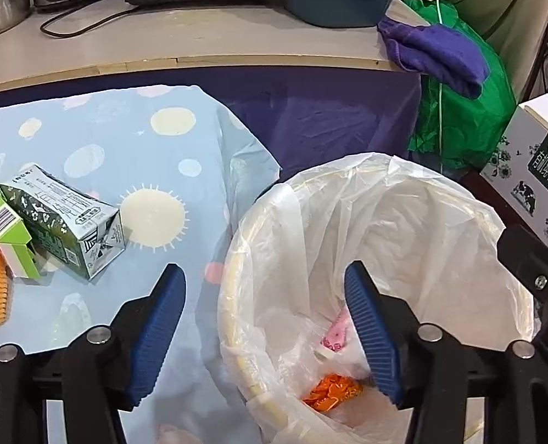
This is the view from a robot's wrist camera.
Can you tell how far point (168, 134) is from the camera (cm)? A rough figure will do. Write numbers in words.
Thirty-five centimetres
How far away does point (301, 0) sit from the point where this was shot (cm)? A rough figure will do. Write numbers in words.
Forty-five centimetres
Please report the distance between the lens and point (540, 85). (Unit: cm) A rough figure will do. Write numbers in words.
Seventy-five centimetres
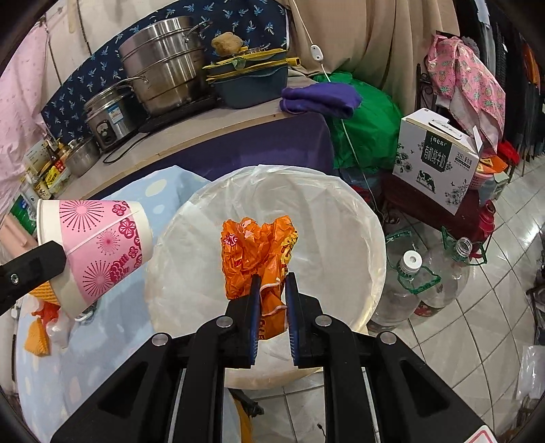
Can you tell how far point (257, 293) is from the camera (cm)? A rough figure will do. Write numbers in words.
Ten centimetres
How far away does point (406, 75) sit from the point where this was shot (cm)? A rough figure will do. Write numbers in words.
Fifty-eight centimetres
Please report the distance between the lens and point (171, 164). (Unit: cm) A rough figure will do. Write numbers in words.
Forty-six centimetres
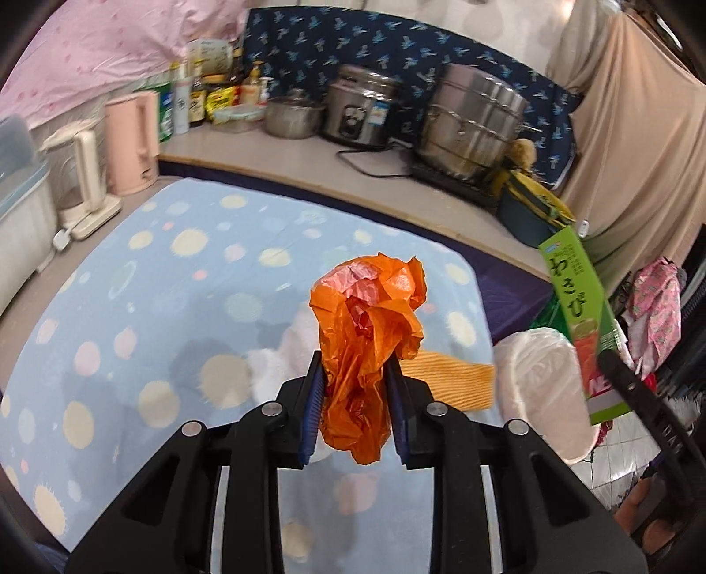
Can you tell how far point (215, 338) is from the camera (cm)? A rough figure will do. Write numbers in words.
Twenty-eight centimetres
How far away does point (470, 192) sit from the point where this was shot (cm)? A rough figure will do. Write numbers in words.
Sixty-seven centimetres
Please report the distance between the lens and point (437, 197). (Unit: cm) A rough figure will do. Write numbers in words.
Sixty-five centimetres
